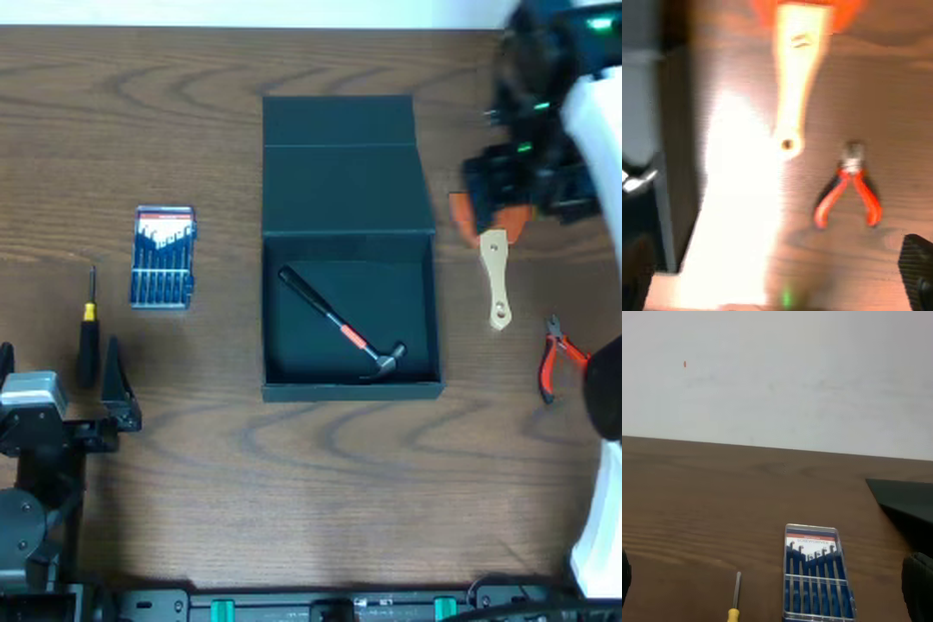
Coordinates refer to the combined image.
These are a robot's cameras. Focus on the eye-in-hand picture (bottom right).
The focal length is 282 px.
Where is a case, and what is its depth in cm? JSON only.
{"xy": [815, 583], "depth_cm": 29.4}
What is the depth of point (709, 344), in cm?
54.3
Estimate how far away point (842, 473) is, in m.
0.546
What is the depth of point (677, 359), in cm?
56.3
